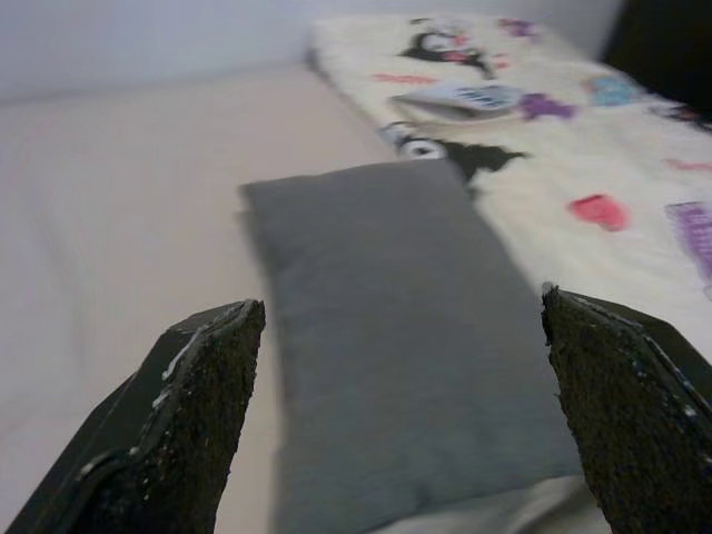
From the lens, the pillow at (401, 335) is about 0.37 meters away.
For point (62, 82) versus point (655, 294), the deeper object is point (62, 82).
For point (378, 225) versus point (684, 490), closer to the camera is point (684, 490).
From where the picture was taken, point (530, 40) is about 1.03 meters away.
